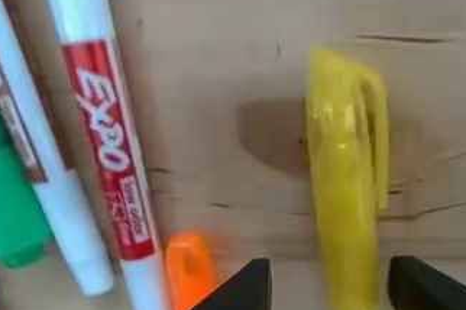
1. How much should the hand move up or down, in its own frame, to line up with the yellow marker located at (348, 196)?
A correction of 0.026 metres up.
2. What's the depth of the yellow marker located at (348, 196) in this frame?
Close to 0.085 metres.
